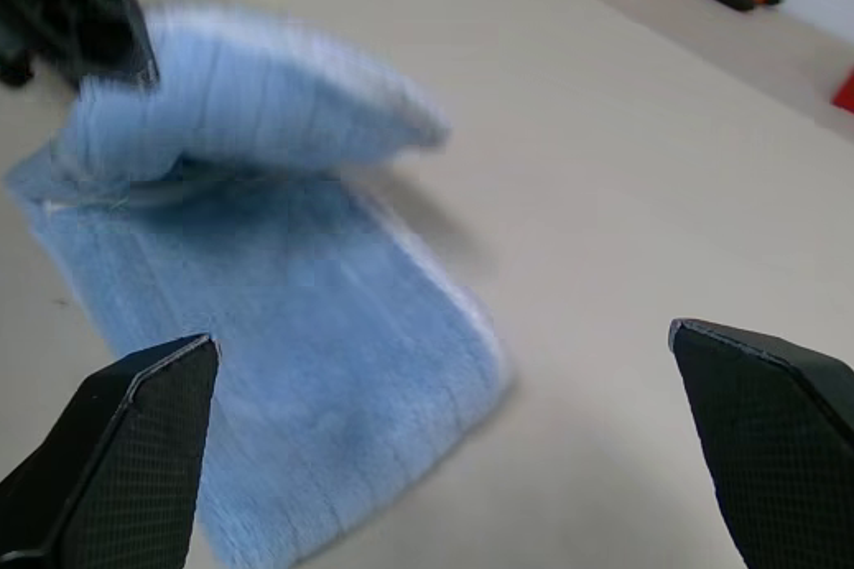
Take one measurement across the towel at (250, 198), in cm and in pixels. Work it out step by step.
Physical size ≈ 14.6 cm
Edges: (148, 18), (411, 482)
Size in the image = sqrt((411 - 148)^2 + (482 - 18)^2) = 533 px
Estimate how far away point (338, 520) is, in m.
0.183
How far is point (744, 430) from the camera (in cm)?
8.2
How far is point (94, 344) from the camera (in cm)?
21.6
